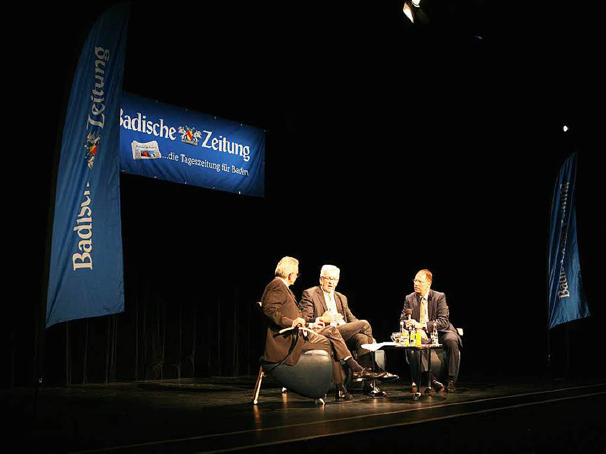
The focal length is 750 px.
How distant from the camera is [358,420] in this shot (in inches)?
191

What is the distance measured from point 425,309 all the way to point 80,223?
360 cm

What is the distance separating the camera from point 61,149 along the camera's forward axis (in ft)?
14.9

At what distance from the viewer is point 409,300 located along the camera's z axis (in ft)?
23.3

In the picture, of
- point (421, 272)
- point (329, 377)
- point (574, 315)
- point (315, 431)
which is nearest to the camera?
point (315, 431)

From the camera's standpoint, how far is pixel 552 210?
8773mm

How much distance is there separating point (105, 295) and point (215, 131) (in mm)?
4659

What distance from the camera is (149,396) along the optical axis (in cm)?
653

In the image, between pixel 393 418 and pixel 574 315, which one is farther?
pixel 574 315

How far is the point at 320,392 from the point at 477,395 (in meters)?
1.81

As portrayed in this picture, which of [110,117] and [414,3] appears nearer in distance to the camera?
[110,117]

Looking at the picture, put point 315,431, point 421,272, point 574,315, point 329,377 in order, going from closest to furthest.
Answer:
point 315,431 → point 329,377 → point 421,272 → point 574,315

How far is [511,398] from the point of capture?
6.48 metres

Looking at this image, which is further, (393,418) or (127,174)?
(127,174)

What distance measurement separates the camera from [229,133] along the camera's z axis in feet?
30.3

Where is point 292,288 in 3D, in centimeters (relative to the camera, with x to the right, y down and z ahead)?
(-14, 82, 996)

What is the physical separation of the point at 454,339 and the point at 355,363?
1.07 metres

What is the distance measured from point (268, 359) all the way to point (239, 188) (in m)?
3.89

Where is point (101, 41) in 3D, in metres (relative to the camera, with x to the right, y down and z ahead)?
(-1.30, -1.20, 4.85)

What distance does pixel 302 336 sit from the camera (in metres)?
5.82

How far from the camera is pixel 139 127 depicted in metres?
8.24

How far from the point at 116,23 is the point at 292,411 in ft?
9.74

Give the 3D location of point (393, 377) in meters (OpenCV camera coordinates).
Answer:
(0.78, 1.30, 6.46)
